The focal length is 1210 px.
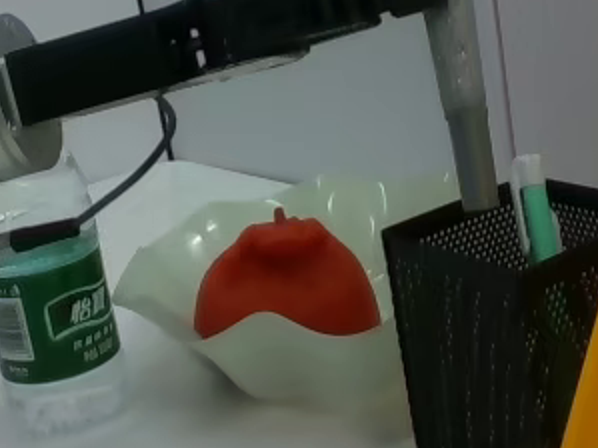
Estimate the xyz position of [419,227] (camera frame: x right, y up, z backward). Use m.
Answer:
(0.044, -0.001, -0.448)

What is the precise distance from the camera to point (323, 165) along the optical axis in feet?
2.878

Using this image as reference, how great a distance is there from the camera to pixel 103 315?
56.9cm

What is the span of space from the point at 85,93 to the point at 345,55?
0.420 meters

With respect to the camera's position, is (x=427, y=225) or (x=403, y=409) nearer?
(x=427, y=225)

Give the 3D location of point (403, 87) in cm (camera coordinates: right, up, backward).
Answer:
(6.7, 8.8, -77.9)

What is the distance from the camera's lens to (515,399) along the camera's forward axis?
41.1cm

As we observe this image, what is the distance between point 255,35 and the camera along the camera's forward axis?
39.7 centimetres

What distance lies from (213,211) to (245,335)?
175mm

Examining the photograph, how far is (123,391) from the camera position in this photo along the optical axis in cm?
58.9

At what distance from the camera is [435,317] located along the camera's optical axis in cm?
42.7

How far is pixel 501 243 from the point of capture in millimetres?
469

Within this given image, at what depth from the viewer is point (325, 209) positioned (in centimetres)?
69.9

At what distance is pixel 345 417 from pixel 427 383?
0.366 feet

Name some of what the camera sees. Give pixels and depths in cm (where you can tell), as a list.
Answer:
- green-tipped stick [533, 207]: 44.9 cm
- art knife [449, 11]

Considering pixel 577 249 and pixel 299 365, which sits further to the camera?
pixel 299 365

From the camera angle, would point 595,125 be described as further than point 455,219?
Yes

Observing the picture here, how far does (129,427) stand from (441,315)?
206 millimetres
